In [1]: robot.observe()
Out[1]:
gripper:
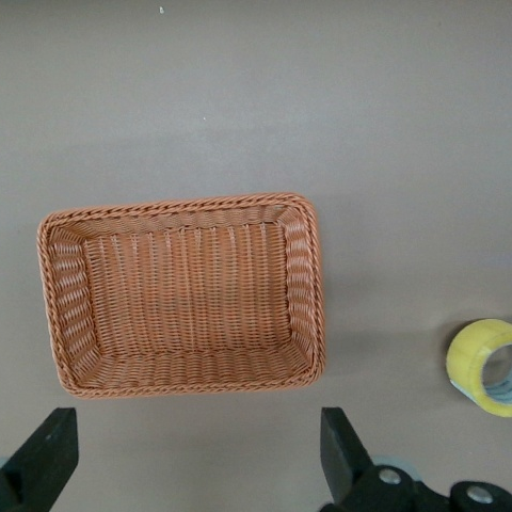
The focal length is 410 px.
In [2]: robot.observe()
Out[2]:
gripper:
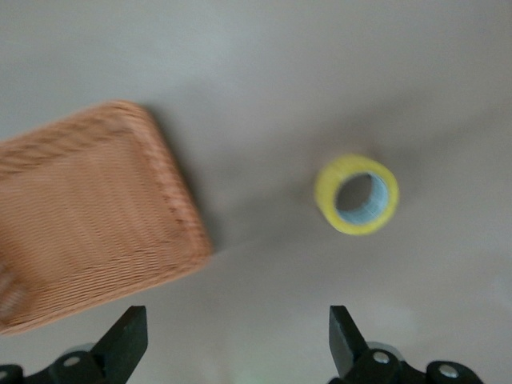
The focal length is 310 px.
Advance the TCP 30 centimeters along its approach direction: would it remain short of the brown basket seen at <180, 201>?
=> no
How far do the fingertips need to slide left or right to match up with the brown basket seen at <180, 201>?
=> 8.8 centimeters left
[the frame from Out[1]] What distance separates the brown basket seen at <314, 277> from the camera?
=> approx. 49.5 centimeters
